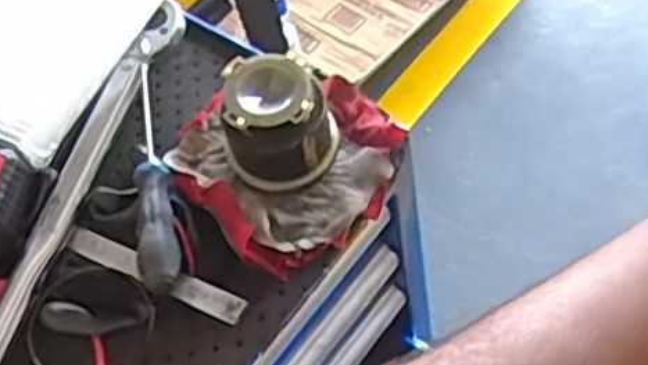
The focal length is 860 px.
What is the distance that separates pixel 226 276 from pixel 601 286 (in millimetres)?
299

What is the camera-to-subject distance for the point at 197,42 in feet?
2.397

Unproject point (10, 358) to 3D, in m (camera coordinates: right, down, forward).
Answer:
(-0.203, 0.115, 0.575)

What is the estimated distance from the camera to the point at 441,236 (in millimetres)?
1779

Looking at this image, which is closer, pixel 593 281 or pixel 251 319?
pixel 593 281

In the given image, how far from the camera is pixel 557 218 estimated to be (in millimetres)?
1799

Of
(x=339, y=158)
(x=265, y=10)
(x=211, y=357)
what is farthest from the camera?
(x=265, y=10)

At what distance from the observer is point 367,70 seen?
1.934 m

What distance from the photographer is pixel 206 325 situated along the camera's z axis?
581 mm

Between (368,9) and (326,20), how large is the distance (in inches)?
3.95

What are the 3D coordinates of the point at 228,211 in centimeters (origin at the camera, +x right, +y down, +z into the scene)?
(-6.6, 2.1, 60.5)

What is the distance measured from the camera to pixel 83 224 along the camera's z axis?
630 millimetres

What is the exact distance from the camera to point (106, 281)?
23.79 inches

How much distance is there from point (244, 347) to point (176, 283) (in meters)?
0.064

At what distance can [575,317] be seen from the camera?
34.3cm

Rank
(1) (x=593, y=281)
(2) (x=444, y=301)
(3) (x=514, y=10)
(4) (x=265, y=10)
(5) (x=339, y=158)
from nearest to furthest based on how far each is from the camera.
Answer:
(1) (x=593, y=281) < (5) (x=339, y=158) < (4) (x=265, y=10) < (2) (x=444, y=301) < (3) (x=514, y=10)

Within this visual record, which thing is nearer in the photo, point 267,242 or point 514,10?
point 267,242

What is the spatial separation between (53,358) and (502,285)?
4.172ft

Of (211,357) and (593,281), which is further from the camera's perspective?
(211,357)

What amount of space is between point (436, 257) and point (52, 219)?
120.1 centimetres

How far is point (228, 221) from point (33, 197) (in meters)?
0.147

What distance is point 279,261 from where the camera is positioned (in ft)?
1.942

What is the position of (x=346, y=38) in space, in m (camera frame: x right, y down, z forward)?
(0.052, -0.325, 1.962)
